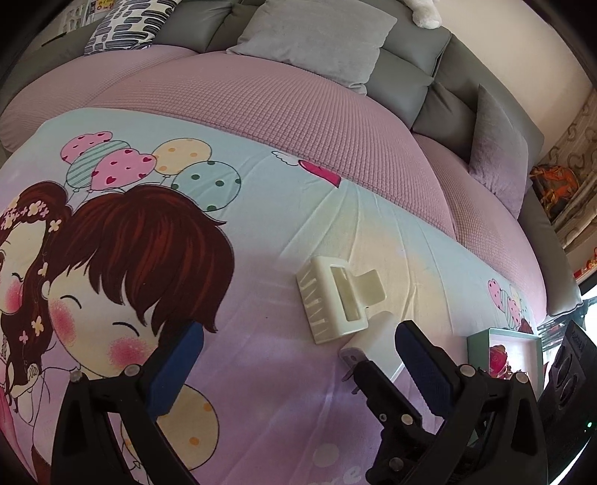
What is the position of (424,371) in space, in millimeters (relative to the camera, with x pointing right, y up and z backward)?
(53, -48, -77)

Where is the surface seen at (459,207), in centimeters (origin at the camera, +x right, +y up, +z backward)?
(36.8, 11.3, -41.6)

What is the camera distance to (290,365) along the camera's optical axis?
0.131 metres

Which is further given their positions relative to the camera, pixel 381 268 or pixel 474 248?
pixel 474 248

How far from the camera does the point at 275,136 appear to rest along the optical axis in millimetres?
264

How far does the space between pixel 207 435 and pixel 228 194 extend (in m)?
0.174

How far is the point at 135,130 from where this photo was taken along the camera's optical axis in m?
0.178

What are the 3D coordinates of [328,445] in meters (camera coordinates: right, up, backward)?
(0.020, -0.124, -0.113)

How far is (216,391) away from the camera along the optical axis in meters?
0.109

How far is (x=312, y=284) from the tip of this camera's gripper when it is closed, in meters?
0.023

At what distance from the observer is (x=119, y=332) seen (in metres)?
0.100

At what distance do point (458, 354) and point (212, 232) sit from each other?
10.26 inches

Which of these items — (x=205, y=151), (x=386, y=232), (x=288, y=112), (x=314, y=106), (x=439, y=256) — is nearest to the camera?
(x=205, y=151)

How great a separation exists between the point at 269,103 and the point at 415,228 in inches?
11.13

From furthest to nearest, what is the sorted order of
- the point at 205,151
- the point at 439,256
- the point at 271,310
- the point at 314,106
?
the point at 314,106 → the point at 439,256 → the point at 205,151 → the point at 271,310

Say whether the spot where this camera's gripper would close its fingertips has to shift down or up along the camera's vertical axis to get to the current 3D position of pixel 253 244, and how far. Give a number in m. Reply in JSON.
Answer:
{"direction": "up", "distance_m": 0.044}

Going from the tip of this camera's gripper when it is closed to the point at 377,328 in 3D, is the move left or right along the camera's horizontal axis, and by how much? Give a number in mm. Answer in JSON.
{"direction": "right", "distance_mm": 53}

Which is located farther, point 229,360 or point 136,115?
point 136,115

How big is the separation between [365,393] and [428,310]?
0.406 ft

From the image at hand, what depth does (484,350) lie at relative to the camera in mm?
166

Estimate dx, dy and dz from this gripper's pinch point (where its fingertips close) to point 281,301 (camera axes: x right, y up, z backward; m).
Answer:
(-0.010, 0.005, -0.019)

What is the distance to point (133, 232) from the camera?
12.9cm

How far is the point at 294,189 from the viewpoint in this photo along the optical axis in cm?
20.7

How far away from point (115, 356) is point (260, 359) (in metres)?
0.091

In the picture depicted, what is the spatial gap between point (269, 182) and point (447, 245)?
247mm

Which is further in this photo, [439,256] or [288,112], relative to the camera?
[288,112]

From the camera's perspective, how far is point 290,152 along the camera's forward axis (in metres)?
0.259
